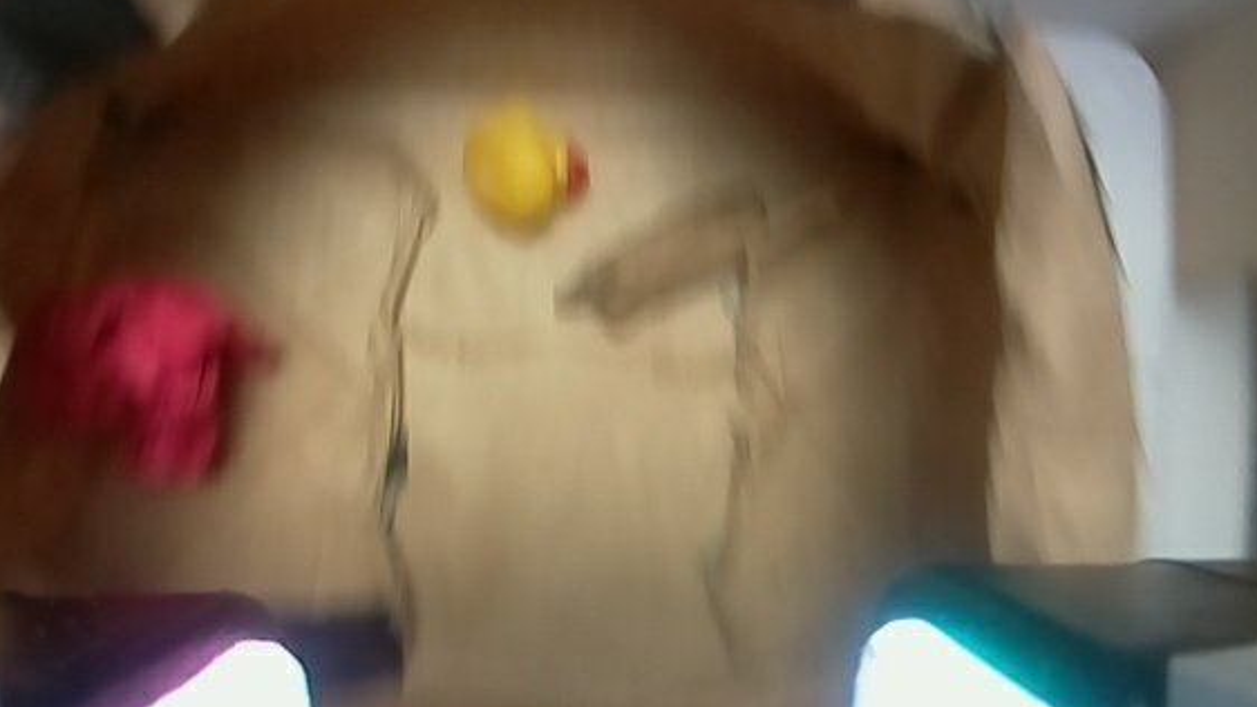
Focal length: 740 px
* **the yellow duck at (528, 168) distance from lens:** 8 inches
